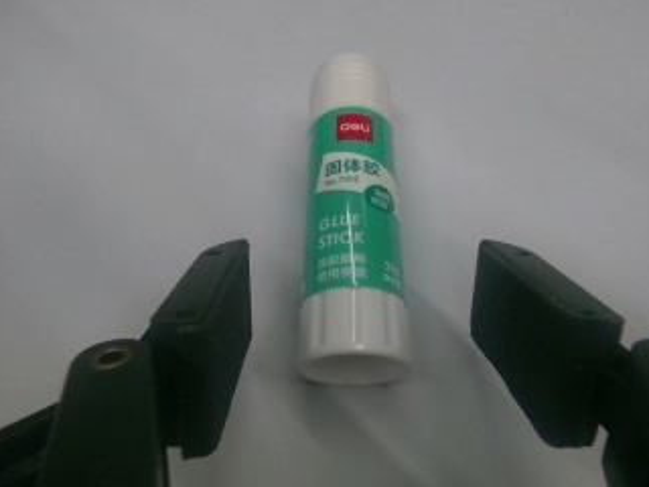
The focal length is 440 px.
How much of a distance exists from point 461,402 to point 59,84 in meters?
0.188

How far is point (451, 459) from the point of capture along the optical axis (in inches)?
3.78

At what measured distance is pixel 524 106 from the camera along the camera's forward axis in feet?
0.514

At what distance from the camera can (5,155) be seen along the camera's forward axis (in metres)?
0.155

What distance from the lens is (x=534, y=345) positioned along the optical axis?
7.5 cm

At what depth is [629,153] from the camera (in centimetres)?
14.2

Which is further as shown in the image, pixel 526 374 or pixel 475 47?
pixel 475 47

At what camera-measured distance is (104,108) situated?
0.546ft

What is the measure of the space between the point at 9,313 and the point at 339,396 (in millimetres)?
95

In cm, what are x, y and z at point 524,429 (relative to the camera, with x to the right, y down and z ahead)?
(4.4, 4.1, 9.9)

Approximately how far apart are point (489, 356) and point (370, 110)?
0.234 ft

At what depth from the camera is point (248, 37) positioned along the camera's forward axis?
0.187 meters

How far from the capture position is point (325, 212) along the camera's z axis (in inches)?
4.20

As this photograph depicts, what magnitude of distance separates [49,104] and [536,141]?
0.592ft

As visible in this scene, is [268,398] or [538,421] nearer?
[538,421]

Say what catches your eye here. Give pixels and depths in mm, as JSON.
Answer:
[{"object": "glue stick", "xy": [355, 244], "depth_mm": 99}]

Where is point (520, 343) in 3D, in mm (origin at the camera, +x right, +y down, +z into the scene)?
(35, 18, 78)

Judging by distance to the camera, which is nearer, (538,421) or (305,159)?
(538,421)
